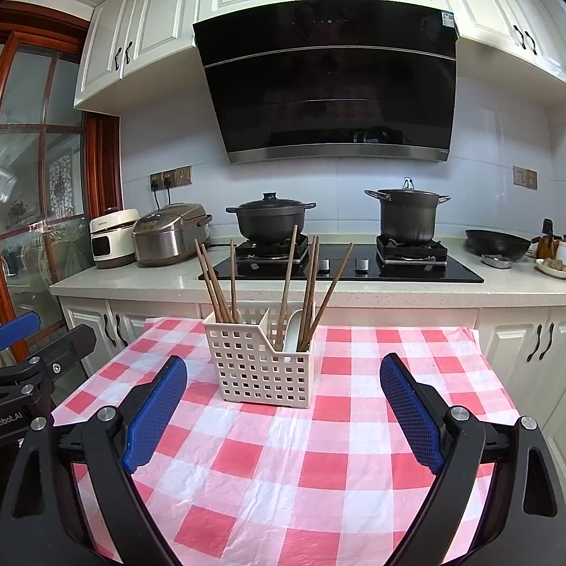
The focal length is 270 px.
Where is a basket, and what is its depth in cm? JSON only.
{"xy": [254, 372], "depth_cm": 37.3}
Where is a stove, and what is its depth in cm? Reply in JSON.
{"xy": [387, 260], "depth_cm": 76.3}
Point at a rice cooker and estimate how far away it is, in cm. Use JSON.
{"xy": [111, 230], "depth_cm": 95.1}
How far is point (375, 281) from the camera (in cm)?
63.6
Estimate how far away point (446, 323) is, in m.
0.573
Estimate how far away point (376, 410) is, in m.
0.363
